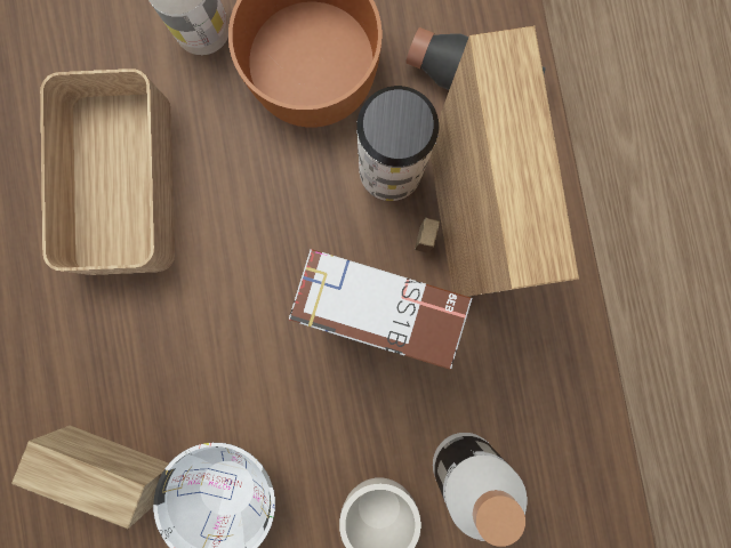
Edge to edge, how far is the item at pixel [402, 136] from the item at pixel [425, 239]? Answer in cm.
2.7 centimeters
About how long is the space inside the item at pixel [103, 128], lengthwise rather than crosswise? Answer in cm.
15.1 centimeters
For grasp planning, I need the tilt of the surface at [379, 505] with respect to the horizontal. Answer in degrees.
0 deg
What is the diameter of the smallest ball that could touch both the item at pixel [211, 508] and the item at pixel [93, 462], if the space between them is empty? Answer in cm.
0.4 centimeters
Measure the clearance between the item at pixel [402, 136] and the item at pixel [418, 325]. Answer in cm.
6.9 centimeters
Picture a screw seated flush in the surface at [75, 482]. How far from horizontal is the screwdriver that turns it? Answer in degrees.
90 deg
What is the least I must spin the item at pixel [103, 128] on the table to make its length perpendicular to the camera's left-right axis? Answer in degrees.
0 deg
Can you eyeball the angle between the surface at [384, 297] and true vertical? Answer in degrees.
90 deg
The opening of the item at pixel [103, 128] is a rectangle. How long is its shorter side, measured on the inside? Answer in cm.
8.1 centimeters
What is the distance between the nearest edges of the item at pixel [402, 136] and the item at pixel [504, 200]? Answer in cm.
0.9 centimeters
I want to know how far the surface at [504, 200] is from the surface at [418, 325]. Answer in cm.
8.6 centimeters
